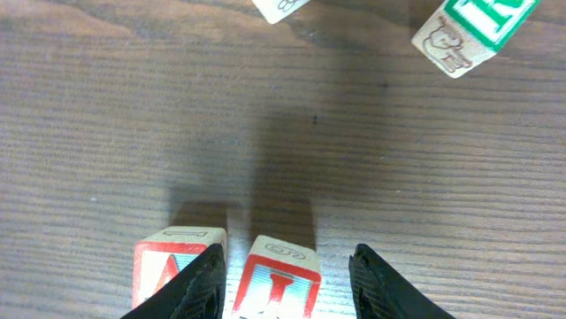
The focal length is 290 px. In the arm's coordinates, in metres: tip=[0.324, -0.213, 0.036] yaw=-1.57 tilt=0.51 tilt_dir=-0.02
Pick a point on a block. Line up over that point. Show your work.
Block: at (279, 283)
Going straight down, the gripper lands at: (282, 241)
Offset right in the picture ≈ 0.000 m
Offset up in the picture ≈ -0.012 m
Picture right, in the arm's axes = (cos(yaw), sin(yaw)) = (cos(-1.57), sin(-1.57)) = (0.001, -1.000)
Picture up, in the arm's axes = (-sin(yaw), cos(yaw)) = (1.000, 0.001)
Move = offset right × picture right + offset up × picture up = 0.000 × (0.001, -1.000) + (-0.012) × (1.000, 0.001) = (-0.012, 0.000) m
New position = tip + move = (0.324, -0.213) + (-0.012, 0.000) = (0.312, -0.213) m
Distance to move = √((-0.012)² + 0.000²) = 0.012 m
Lined up already (within 0.02 m)? 0.012 < 0.02, so yes
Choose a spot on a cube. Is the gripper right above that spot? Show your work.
Cube: at (470, 27)
Going straight down, the gripper lands at: (282, 241)
Offset right in the picture ≈ 0.073 m
Offset up in the picture ≈ 0.087 m
Picture right, in the arm's axes = (cos(yaw), sin(yaw)) = (cos(-1.57), sin(-1.57)) = (0.001, -1.000)
Picture up, in the arm's axes = (-sin(yaw), cos(yaw)) = (1.000, 0.001)
Move = offset right × picture right + offset up × picture up = 0.073 × (0.001, -1.000) + 0.087 × (1.000, 0.001) = (0.087, -0.073) m
New position = tip + move = (0.324, -0.213) + (0.087, -0.073) = (0.411, -0.286) m
Distance to move = √(0.087² + (-0.073)²) = 0.114 m
Lined up (within 0.02 m)? 0.114 ≥ 0.02, so no
